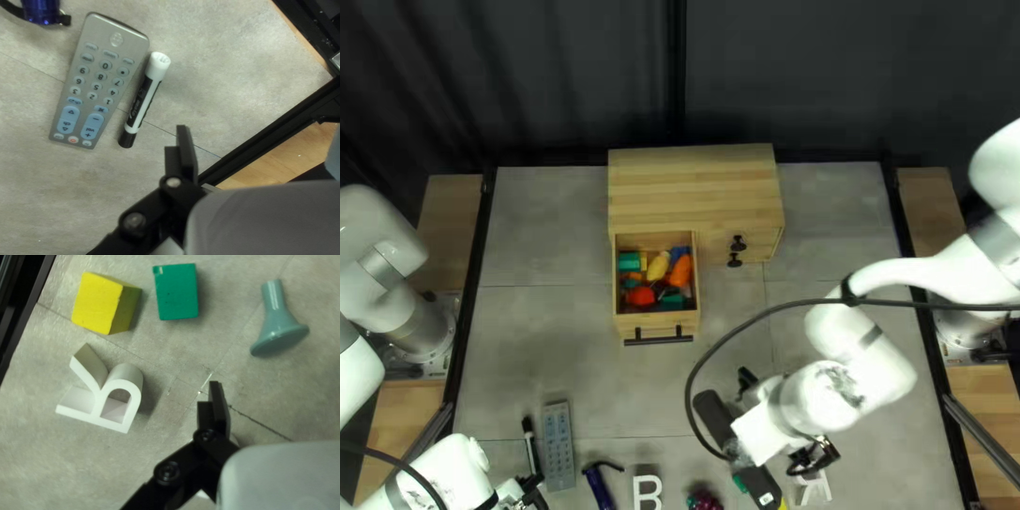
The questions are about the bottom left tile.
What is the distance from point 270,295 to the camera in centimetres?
21.3

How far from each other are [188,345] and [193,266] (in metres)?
0.076

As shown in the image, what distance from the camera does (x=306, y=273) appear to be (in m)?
0.224

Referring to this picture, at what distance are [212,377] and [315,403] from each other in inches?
5.03

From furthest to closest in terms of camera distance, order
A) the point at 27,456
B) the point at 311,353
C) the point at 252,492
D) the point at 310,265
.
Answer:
the point at 27,456, the point at 311,353, the point at 310,265, the point at 252,492

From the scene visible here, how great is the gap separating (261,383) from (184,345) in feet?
0.310

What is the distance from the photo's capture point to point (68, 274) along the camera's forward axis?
0.713 feet

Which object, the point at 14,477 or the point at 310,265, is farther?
the point at 14,477

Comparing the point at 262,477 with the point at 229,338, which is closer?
the point at 262,477

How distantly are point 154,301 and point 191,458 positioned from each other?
0.165 metres

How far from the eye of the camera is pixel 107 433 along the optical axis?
0.923ft

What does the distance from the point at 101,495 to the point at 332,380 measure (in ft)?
0.998

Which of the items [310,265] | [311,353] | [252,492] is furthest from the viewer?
[311,353]

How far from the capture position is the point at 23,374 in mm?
250

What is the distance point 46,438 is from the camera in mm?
280

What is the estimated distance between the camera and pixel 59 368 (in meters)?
0.249

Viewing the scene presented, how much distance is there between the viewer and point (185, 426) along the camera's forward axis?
28.3 centimetres

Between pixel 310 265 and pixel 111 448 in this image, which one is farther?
pixel 111 448

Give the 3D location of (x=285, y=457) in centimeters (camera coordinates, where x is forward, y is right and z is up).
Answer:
(7.4, 3.5, -2.3)

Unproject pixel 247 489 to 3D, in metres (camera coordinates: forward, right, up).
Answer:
(0.067, 0.021, -0.029)

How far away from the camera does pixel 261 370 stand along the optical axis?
0.852 feet

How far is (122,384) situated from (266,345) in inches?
5.04

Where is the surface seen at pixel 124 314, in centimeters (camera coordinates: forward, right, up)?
(21.4, -3.7, 5.7)
